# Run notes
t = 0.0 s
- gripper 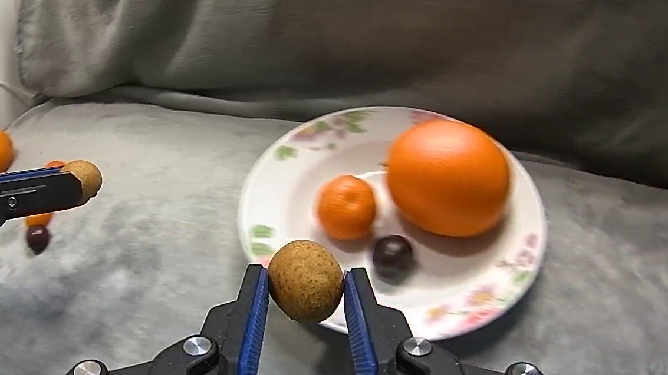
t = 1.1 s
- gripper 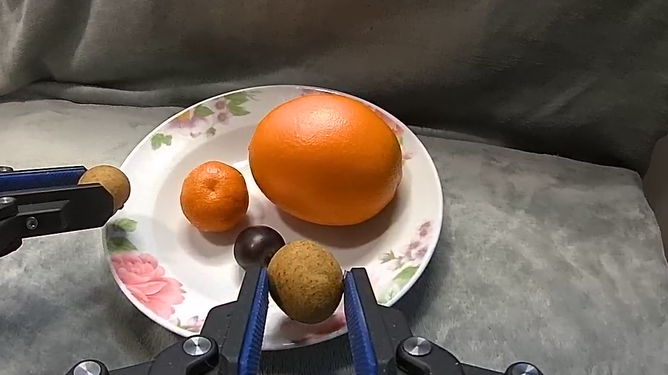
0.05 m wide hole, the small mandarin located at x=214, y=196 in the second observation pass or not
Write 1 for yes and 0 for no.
1
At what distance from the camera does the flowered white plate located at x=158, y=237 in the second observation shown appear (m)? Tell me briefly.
About 0.182 m.
